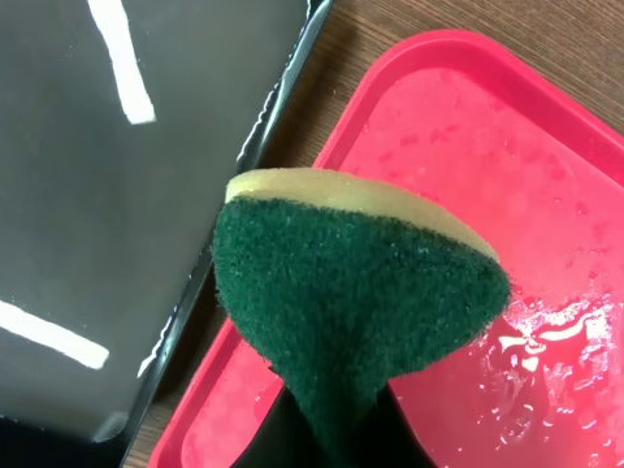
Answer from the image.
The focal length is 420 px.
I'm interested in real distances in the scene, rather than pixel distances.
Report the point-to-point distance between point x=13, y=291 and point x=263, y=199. 196 mm
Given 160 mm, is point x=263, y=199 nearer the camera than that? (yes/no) yes
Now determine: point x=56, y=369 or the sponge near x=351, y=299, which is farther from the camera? point x=56, y=369
